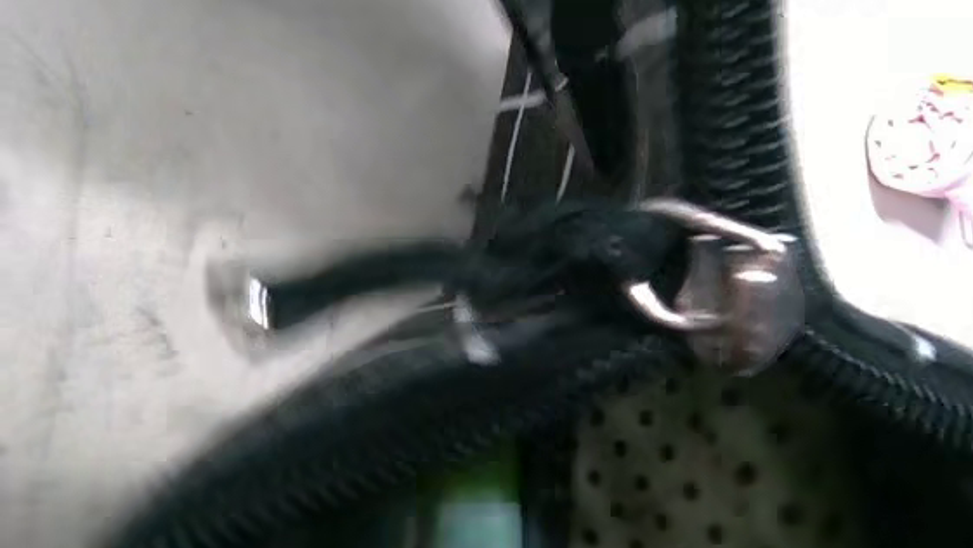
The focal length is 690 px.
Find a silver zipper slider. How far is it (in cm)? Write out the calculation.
Pixel: (737, 309)
Opposite edges: (692, 349), (735, 222)
Apparent size = √((735 - 692)² + (349 - 222)²) = 134 px
True size ≈ 1.2 cm
Distance from the camera = focal length × true size / apparent size = 690 × 1.2 / 134 = 6.2 cm
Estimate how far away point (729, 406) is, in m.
0.088
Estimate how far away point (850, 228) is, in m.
0.323
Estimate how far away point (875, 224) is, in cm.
34.1
